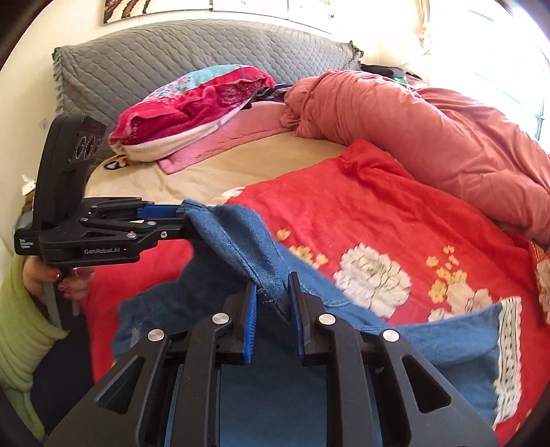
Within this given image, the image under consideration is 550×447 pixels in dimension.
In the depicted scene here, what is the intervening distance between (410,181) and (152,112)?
64.2 cm

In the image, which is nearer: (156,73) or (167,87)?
(167,87)

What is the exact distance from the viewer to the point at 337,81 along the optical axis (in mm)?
532

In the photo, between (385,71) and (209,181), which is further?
(385,71)

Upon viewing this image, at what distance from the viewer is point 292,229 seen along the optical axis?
0.32 m

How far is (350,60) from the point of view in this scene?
4.251 ft

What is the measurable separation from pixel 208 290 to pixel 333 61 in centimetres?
174.2

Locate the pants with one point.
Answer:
[234,234]

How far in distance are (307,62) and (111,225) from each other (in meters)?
1.46

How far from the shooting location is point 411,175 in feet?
1.33

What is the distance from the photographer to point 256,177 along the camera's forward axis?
0.49 m

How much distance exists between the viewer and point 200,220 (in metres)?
0.16

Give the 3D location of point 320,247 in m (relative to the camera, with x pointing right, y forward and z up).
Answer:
(0.068, 0.300, -0.031)

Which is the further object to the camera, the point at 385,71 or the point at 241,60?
the point at 385,71

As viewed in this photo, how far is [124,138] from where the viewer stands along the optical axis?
41.1 cm

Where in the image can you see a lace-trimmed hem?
[509, 344]

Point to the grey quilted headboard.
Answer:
[172, 48]

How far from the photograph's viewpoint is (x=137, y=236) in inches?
5.00

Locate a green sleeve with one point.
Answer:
(21, 330)

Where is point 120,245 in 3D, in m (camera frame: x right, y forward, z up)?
(-0.100, 0.111, -0.013)

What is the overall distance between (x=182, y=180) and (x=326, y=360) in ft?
1.69
